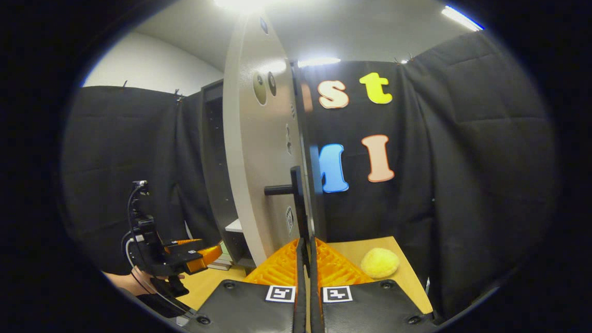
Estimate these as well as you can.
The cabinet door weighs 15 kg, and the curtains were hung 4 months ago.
Operator: In this picture, how far from the camera is the yellow ball @ (379,263)? Tell me briefly.
Robot: 0.487 meters from the camera.
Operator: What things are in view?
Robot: A cabinet with an open door, black curtains, colorful cut-out letters, a fuzzy yellow object, a table, and two grippers, one held by a hand.
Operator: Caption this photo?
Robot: Gripper at an open cabinet door
Operator: Between pixel (418,125) and the yellow ball @ (379,263), what's the distance? Answer in a sentence.
Robot: That's roughly 0.897 meters.
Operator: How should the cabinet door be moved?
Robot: Hold the handle and swing it gently.
Operator: Checking: how far is pixel (283,258) from my camera right now? Tell me briefly.
Robot: 0.106 meters from the camera.
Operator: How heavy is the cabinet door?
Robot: The cabinet door weighs 15 kg.
